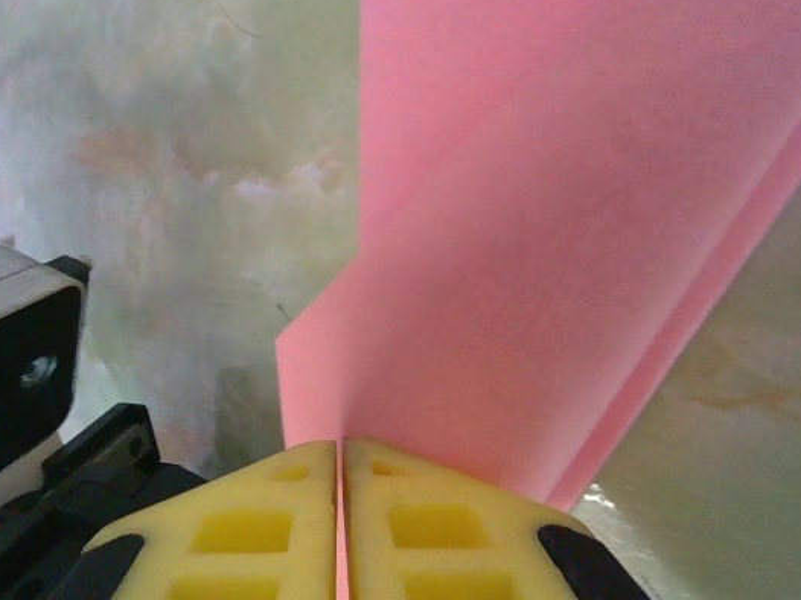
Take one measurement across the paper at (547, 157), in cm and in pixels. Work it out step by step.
Real size ≈ 6.9 cm
Edge pixels: (362, 114), (780, 212)
Size in the image = √((780 − 362)² + (212 − 114)²) = 429 px
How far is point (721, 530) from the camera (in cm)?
7.8
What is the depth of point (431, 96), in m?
0.101
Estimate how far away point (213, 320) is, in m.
0.175
